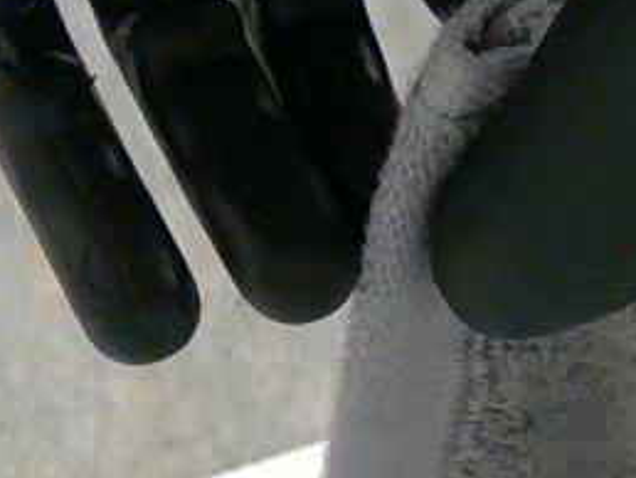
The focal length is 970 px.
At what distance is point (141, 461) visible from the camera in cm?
59.0

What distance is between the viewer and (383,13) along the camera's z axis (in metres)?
0.613

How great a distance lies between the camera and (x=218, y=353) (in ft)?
1.959

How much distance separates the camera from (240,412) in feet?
1.966

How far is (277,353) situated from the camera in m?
0.603

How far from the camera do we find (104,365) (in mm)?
587

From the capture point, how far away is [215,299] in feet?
1.958

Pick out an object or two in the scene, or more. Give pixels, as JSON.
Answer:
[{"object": "towel", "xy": [607, 447]}]

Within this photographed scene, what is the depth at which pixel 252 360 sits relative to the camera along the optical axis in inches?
23.65
